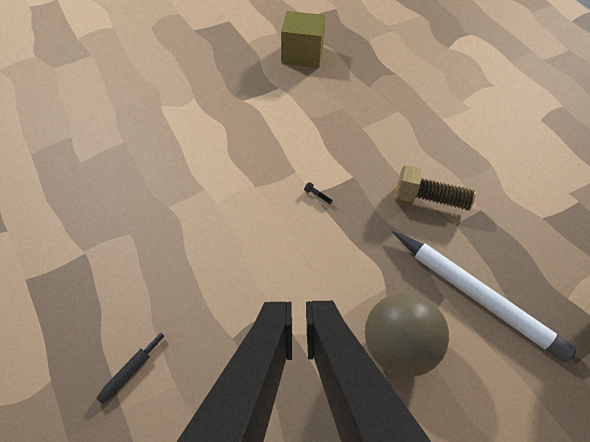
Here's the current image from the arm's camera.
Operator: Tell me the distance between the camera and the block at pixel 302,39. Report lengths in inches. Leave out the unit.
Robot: 15.6
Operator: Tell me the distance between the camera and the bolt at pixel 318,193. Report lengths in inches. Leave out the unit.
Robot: 13.3
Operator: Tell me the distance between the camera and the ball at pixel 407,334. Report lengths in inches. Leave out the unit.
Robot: 9.5
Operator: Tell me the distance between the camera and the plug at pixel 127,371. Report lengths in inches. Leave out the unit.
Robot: 10.4
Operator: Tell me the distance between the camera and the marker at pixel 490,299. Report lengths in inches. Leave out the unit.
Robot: 11.3
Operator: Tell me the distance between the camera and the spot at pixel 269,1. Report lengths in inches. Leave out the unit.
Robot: 18.7
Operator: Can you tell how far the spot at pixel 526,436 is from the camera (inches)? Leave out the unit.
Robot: 10.1
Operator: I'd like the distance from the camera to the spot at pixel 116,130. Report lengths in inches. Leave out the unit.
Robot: 14.8
